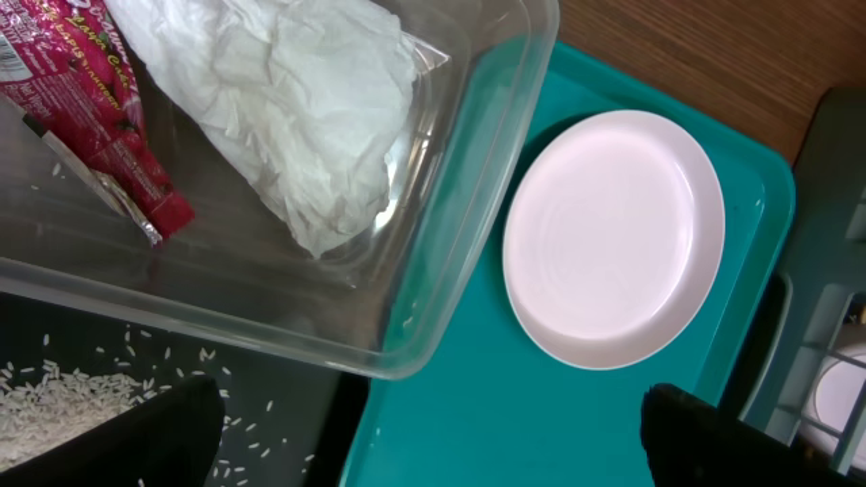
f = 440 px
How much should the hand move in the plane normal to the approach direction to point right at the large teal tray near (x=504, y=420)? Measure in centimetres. 5.3 cm right, then 19.5 cm down
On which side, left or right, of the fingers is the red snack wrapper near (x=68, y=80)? left
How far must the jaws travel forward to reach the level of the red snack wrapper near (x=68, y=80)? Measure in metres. 0.134 m
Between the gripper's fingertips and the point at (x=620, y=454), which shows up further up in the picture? the gripper's fingertips
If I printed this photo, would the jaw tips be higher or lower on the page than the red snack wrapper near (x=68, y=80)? lower
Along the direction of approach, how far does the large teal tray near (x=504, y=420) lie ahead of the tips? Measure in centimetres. 17.0 cm
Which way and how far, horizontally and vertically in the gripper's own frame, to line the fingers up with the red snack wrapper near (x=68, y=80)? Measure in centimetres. 16.2 cm left, then 5.3 cm up
